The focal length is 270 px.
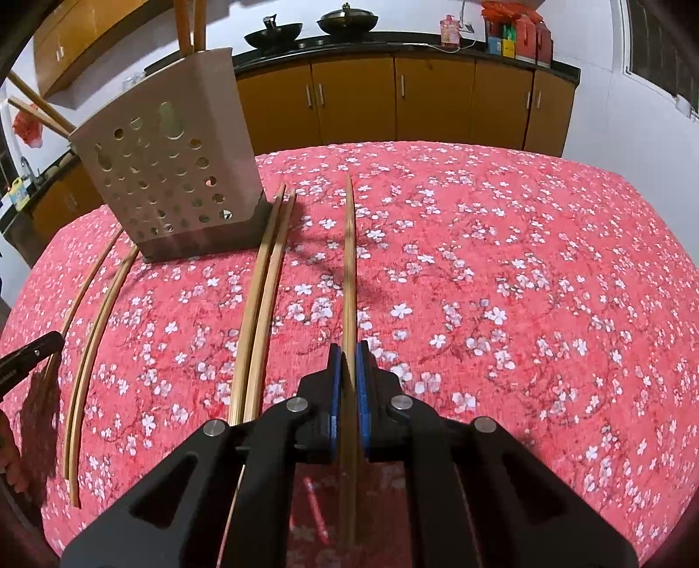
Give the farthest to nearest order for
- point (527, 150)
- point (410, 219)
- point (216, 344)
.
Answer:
point (527, 150) → point (410, 219) → point (216, 344)

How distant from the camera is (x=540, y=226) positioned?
0.186 meters

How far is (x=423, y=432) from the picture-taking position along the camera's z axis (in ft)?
0.213

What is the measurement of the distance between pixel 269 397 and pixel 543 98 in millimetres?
1787

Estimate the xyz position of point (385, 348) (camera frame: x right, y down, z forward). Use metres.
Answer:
(0.018, 0.032, 0.132)

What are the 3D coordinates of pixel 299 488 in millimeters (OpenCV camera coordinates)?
(-22, 88, 90)

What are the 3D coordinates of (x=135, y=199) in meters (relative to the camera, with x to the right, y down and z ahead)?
(-0.161, -0.064, 0.148)

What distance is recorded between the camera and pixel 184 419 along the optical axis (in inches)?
4.36

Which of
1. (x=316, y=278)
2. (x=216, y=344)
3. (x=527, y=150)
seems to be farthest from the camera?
(x=527, y=150)

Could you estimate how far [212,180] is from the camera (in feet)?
0.492

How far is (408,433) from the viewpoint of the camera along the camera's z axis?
6.8cm

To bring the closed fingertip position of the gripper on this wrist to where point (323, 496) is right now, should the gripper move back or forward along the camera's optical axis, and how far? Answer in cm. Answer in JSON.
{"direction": "back", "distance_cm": 4.2}

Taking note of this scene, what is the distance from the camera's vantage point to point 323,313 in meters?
0.149

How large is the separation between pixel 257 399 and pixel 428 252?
136 millimetres

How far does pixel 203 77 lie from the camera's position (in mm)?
96

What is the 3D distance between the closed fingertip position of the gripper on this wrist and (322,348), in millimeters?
16

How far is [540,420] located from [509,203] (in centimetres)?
18.8

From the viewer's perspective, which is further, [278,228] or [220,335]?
[278,228]

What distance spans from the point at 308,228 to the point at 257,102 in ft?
3.986

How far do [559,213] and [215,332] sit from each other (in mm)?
306

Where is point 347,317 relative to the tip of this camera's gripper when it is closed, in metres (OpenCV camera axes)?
(-0.002, -0.019, 0.014)

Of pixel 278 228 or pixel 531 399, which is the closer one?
pixel 531 399

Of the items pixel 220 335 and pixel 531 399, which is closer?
pixel 531 399

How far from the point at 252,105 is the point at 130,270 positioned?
1196 mm

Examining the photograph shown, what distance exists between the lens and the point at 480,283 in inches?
6.00

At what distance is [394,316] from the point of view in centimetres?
14.4

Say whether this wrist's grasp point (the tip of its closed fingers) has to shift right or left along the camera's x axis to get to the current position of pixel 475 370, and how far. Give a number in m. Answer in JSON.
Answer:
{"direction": "right", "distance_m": 0.061}
